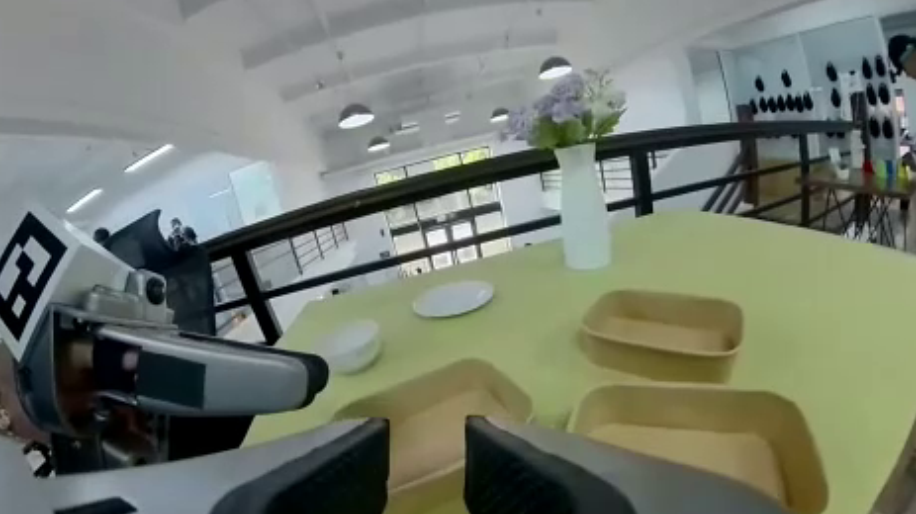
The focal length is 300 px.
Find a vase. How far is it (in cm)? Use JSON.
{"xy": [584, 224], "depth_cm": 52.3}
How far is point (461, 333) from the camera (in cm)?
44.0
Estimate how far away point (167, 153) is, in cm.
372.6
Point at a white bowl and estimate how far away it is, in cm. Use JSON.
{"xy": [353, 346], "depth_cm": 40.7}
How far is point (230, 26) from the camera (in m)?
2.632
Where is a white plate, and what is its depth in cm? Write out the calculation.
Pixel: (458, 297)
Edges: (413, 305), (493, 293)
Apparent size = √((493 - 413)² + (305 - 293)²) = 81 px
Actual size ≈ 15.3 cm
Distance from the camera = focal length × actual size / apparent size = 300 × 15.3 / 81 = 56.7 cm
